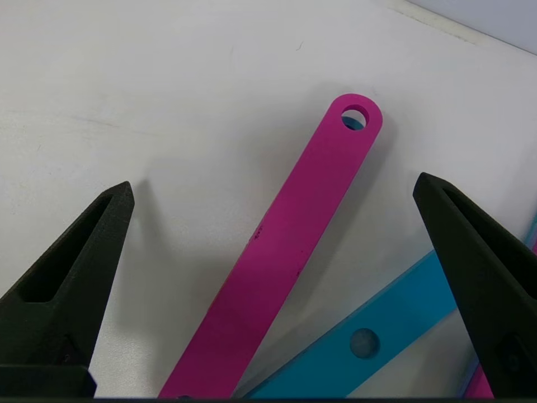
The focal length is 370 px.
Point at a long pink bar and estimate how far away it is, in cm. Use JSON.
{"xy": [206, 375], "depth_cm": 11.2}
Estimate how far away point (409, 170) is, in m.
0.14
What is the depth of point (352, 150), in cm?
12.6
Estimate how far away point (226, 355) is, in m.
0.11
